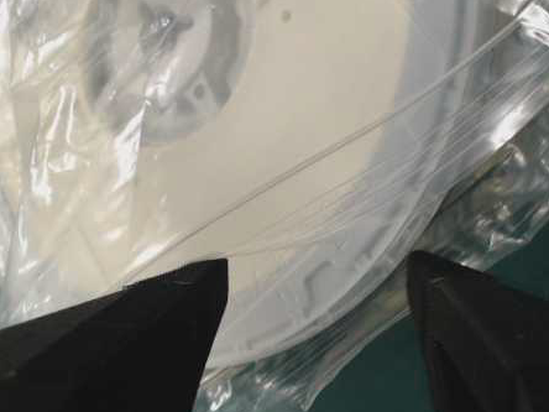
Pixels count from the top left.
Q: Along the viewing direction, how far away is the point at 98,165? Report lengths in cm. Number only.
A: 22.6
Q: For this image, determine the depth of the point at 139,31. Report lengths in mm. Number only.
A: 219
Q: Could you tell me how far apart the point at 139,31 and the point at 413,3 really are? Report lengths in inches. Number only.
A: 3.1
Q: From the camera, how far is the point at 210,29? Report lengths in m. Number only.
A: 0.206
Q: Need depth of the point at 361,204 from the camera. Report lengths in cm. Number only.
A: 18.3
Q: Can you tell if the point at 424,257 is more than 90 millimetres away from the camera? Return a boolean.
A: True
